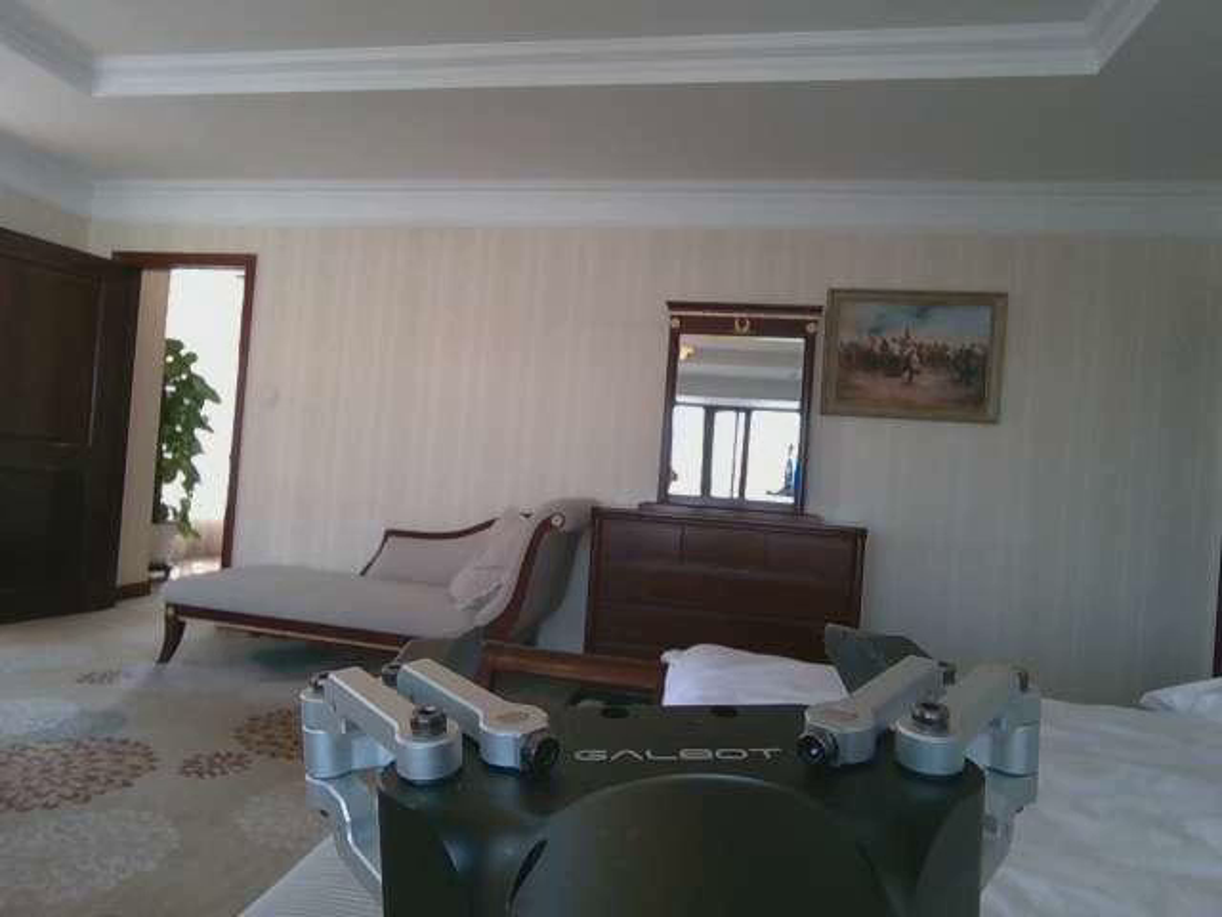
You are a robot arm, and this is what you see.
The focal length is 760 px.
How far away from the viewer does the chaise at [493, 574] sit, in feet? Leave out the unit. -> 10.9
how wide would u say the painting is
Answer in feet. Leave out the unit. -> 2.6
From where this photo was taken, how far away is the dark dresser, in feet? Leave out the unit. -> 10.7
